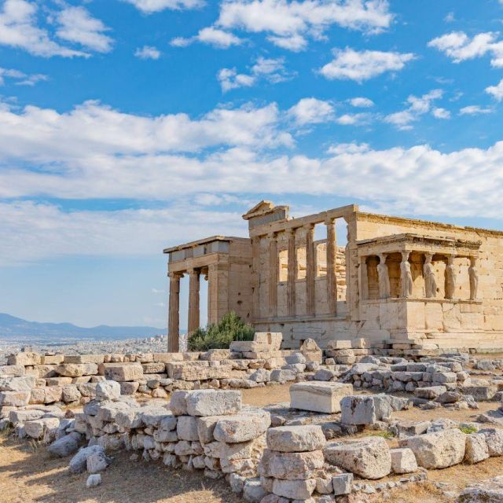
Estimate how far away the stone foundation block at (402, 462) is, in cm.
668.0
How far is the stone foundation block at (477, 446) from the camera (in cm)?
738.3
